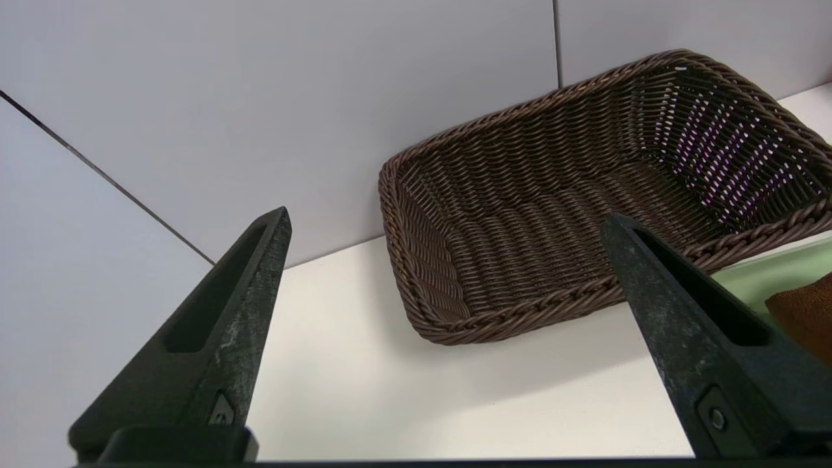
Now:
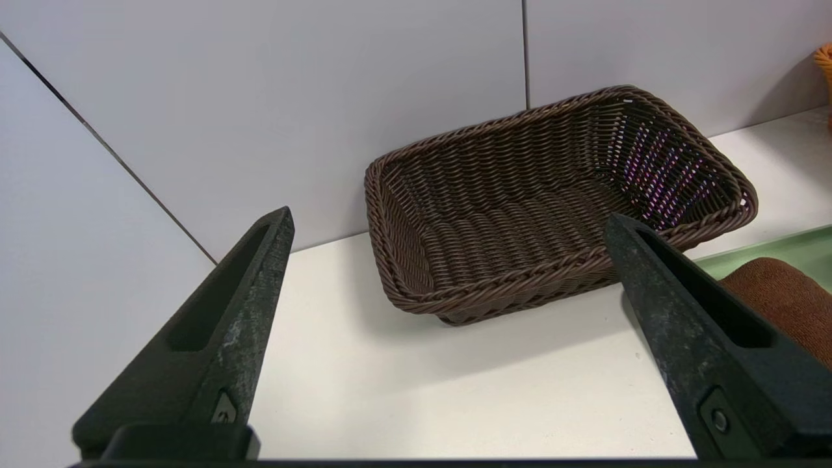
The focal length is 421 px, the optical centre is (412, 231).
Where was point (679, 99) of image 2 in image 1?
[741, 60]
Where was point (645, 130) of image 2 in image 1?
[703, 102]
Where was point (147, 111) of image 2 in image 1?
[133, 127]
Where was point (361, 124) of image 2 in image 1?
[370, 121]
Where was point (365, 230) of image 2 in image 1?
[384, 236]
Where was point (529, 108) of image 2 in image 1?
[562, 86]
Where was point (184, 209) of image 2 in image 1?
[189, 226]
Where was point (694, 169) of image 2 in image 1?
[771, 149]
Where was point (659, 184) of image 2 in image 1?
[722, 167]
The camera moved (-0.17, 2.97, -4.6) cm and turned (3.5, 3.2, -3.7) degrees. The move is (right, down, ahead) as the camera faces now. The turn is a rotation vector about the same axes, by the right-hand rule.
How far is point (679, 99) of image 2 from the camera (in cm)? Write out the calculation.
Same point in image 1: (741, 60)
Lens distortion: small
Without the rotation = (741, 60) rotated by (-3.5, -3.2, 3.7) degrees = (707, 115)
Parallax in x = 707 - 679 = 28 px
Pixels from centre = 707 - 412 = 295 px
Depth = (focal length * move right - pixels from centre * move ahead) / parallax = (421 * (-0.17) - 295 * (-4.6)) / 28 = (-71.57 - (-1357)) / 28 = 1285.43 / 28 = 45.9 cm
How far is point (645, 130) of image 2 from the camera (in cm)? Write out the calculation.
Same point in image 1: (703, 102)
Lens distortion: small
Without the rotation = (703, 102) rotated by (-3.5, -3.2, 3.7) degrees = (672, 151)
Parallax in x = 672 - 645 = 27 px
Pixels from centre = 672 - 412 = 260 px
Depth = (focal length * move right - pixels from centre * move ahead) / parallax = (421 * (-0.17) - 260 * (-4.6)) / 27 = (-71.57 - (-1196)) / 27 = 1124.43 / 27 = 41.6 cm
